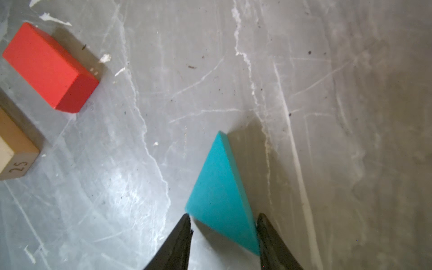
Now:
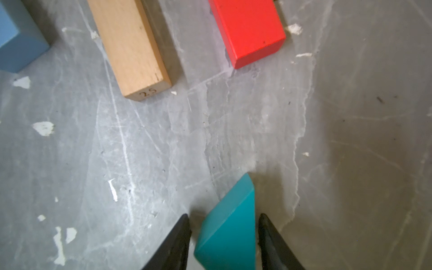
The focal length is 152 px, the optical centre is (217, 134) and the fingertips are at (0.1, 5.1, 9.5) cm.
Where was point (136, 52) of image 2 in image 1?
out of view
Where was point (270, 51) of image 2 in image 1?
[93, 85]
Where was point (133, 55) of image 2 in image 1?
out of view
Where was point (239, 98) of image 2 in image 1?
[89, 132]
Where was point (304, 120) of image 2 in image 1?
[141, 119]
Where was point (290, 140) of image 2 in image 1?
[139, 141]
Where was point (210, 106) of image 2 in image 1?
[71, 150]
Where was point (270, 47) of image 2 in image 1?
[77, 85]
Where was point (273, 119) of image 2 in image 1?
[119, 132]
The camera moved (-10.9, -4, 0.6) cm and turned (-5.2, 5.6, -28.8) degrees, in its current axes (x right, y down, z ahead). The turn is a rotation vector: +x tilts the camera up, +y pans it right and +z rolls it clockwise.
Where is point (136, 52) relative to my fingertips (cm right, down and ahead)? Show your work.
Match in image 1: out of view, so can't triangulate
Depth by eye ≈ 8.5 cm
Right of the camera ≈ -4.5 cm
Down from the camera ≈ -4.3 cm
From the fingertips = (right, down, depth) - fingertips = (-4.5, -4.3, 8.5) - (0.1, 5.1, 9.5) = (-4.6, -9.4, -1.0) cm
If I closed now, would that point be between the fingertips? no
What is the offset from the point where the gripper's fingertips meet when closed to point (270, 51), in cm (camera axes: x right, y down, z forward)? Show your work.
Match in image 1: (93, 85)
Lens distortion: small
Without the rotation = (93, 85) rotated by (5.2, -5.6, 28.8) degrees = (108, -1)
Disparity in x = 108 - 270 = -162 px
Pixels from centre = 108 - 217 = -109 px
Depth = (focal length · move right - pixels from centre · move ahead) / disparity = (152 · (-10.9) - (-109) · 0.6) / (-162) = (-1656.8 - (-65.4)) / (-162) = -1591.4 / (-162) = 9.8 cm
Right of the camera ≈ 3.5 cm
Down from the camera ≈ -5.0 cm
From the fingertips = (right, down, depth) - fingertips = (3.5, -5.0, 9.8) - (0.1, 5.1, 9.5) = (3.4, -10.1, 0.3) cm
If I closed now, would that point be between the fingertips? no
